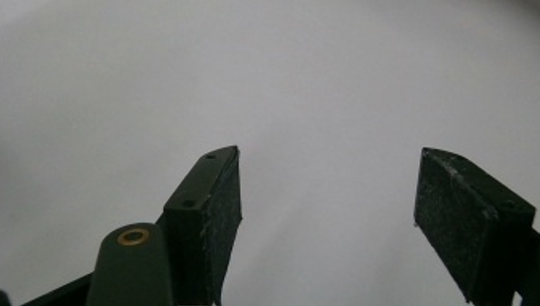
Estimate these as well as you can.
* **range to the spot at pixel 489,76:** 25.2cm
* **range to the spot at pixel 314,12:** 25.3cm
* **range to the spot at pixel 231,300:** 15.5cm
